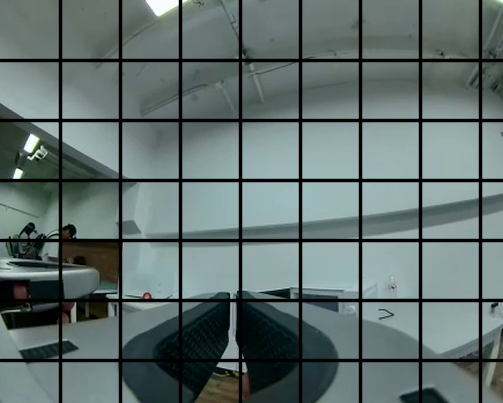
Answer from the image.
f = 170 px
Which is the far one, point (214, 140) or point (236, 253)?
point (214, 140)
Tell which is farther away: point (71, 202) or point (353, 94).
point (71, 202)
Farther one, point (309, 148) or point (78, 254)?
point (78, 254)
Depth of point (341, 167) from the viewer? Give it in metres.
1.51 m
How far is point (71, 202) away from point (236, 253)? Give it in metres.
4.42 m
